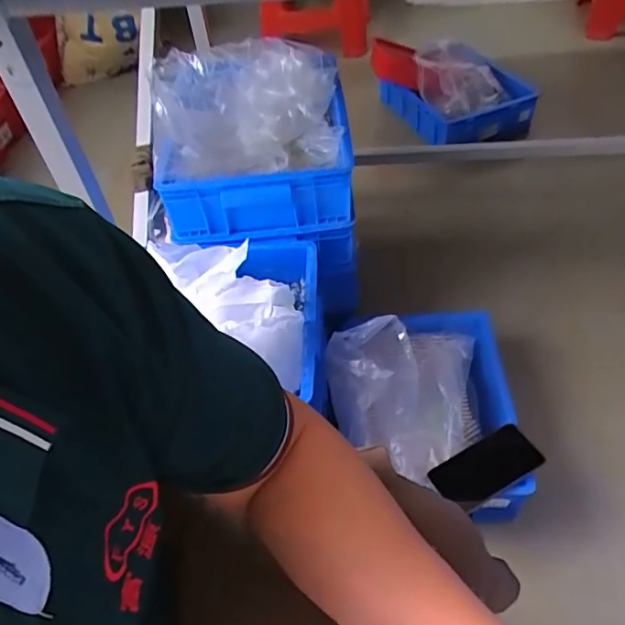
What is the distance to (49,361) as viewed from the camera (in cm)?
20.7

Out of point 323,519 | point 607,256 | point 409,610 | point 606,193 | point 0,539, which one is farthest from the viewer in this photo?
point 606,193

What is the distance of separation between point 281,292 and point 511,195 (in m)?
0.850

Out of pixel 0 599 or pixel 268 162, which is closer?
pixel 0 599

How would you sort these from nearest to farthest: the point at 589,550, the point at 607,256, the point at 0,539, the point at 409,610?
1. the point at 0,539
2. the point at 409,610
3. the point at 589,550
4. the point at 607,256

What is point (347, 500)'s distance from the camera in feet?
1.153

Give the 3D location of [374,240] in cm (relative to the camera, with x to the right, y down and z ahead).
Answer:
(15.5, -18.0, 134.3)

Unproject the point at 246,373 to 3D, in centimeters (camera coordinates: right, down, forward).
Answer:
(-4.4, 4.1, 35.9)

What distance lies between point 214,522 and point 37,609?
27.3cm

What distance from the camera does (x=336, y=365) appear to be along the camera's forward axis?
76.1 cm

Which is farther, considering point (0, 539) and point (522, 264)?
point (522, 264)

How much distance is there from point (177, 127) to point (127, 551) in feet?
2.213

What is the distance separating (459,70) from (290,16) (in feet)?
1.882

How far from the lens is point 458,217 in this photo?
4.315 ft

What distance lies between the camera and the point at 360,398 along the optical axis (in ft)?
2.508

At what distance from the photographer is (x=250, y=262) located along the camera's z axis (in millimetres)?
847

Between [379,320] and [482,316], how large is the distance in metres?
0.279

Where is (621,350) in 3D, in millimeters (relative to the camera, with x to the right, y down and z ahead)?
(877, 108, 1523)

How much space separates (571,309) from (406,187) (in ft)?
1.763

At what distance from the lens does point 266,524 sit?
36.6cm

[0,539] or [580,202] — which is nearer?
[0,539]

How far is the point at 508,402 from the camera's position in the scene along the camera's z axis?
3.048 ft

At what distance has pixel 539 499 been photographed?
2.880 ft
